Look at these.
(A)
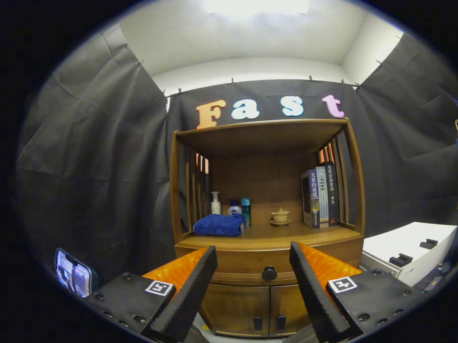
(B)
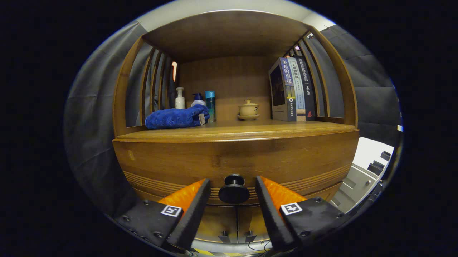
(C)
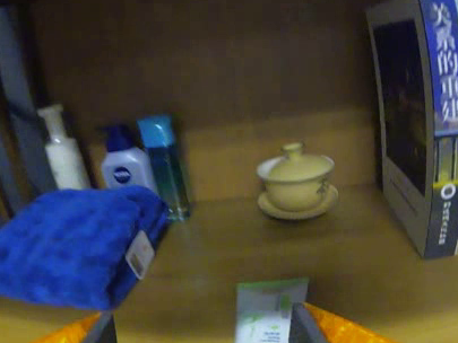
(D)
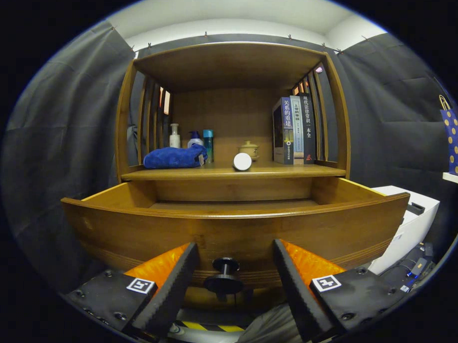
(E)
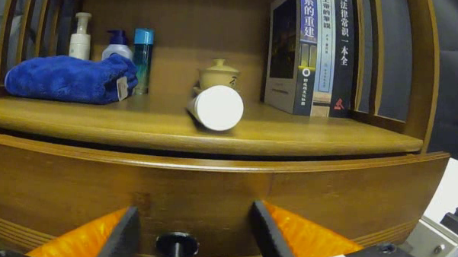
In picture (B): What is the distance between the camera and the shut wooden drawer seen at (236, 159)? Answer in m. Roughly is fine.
0.17 metres
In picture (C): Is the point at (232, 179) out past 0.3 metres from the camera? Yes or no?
Yes
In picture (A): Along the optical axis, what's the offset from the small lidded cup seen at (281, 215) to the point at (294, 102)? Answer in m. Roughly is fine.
0.35 metres
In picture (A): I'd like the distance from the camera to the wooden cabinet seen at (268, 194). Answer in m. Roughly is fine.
0.89 metres
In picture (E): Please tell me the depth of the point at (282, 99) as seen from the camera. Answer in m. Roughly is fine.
0.43 metres
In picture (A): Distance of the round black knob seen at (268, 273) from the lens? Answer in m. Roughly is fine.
0.40 metres
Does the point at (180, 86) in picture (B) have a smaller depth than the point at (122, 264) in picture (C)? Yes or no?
No
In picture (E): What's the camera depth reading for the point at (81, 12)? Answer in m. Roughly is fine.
0.42 metres
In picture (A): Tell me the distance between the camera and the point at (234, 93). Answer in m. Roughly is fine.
1.25 metres
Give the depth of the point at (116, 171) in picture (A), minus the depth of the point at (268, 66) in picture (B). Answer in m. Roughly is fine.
0.26 metres
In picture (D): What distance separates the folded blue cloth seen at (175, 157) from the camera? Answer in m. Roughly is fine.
0.48 metres
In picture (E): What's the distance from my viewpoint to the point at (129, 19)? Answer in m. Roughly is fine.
0.50 metres
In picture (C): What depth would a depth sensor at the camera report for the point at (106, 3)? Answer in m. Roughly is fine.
0.45 metres
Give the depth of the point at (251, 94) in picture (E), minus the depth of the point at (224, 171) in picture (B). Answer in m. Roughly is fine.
0.43 metres
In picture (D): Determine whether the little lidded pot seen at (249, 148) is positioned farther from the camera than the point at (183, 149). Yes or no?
Yes
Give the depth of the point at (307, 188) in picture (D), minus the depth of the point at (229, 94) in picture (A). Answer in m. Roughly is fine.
-0.75 metres
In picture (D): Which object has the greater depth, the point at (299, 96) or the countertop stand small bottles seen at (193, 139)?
The countertop stand small bottles seen at (193, 139)
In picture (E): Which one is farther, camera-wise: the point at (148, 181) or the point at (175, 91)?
The point at (175, 91)
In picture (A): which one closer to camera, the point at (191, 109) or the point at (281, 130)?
The point at (281, 130)
